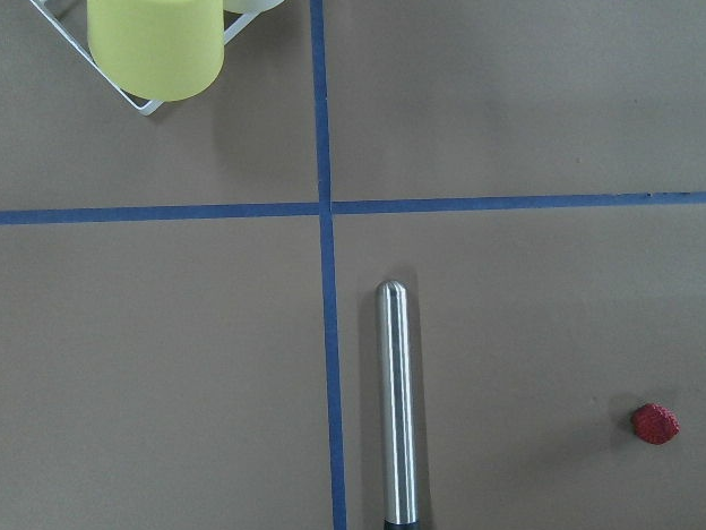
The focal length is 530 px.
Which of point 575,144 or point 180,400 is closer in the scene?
point 180,400

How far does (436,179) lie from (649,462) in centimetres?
28.4

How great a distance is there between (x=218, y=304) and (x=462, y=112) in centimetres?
23.8

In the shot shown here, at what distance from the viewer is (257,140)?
15.55 inches

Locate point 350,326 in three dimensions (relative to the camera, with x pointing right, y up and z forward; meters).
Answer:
(-0.002, -0.047, 0.397)

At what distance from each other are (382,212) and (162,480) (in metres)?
0.253

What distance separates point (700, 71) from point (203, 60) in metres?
0.404

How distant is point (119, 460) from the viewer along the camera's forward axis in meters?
0.375

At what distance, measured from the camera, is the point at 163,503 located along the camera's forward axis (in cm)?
37.7

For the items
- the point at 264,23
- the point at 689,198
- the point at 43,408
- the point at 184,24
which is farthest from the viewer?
the point at 689,198

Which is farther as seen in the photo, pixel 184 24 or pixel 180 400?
pixel 180 400

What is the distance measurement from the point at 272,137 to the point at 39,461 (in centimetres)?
28.4

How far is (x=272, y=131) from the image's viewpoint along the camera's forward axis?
1.300 feet

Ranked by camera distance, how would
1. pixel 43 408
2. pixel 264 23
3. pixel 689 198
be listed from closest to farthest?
pixel 43 408, pixel 264 23, pixel 689 198

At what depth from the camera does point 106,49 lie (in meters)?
0.280

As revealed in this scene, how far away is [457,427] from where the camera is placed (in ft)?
1.321

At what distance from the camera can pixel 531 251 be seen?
1.361 ft

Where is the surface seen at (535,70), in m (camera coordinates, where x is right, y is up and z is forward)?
(0.146, 0.156, 0.421)

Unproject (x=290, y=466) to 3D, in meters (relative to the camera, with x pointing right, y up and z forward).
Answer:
(-0.046, -0.148, 0.388)

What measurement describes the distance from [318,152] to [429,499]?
27.6 centimetres

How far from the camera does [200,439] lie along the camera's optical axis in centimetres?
38.2

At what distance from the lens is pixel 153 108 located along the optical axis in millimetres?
383
